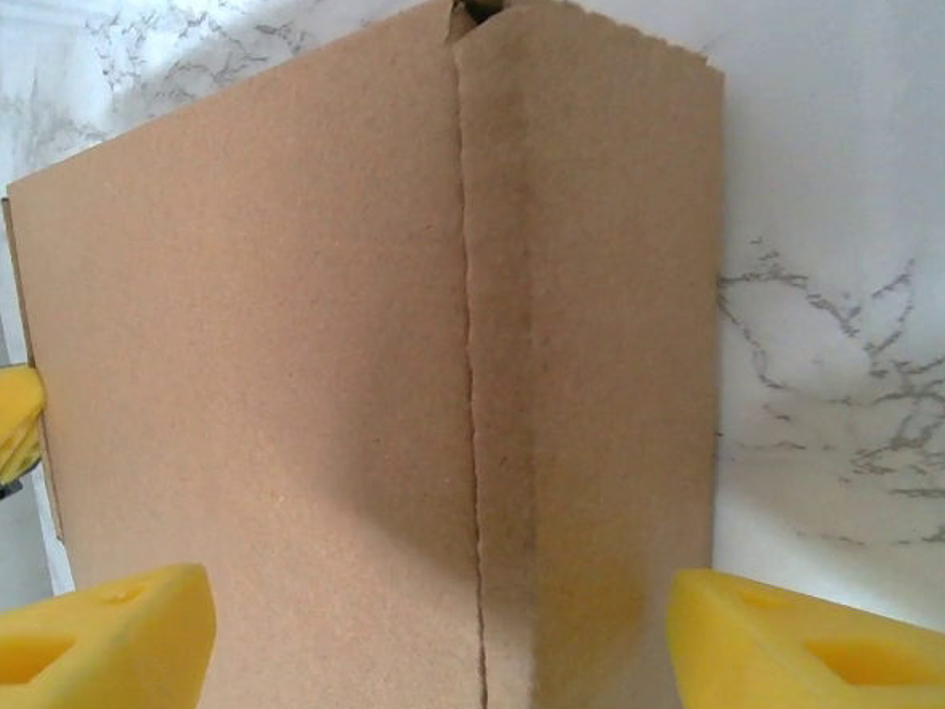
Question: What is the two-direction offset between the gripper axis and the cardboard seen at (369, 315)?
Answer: 0.010 m to the left, then 0.039 m up

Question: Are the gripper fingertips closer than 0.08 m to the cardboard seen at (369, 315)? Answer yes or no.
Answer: yes

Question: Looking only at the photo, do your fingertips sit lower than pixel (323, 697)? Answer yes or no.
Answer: no

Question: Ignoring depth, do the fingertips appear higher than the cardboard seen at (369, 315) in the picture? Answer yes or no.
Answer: no

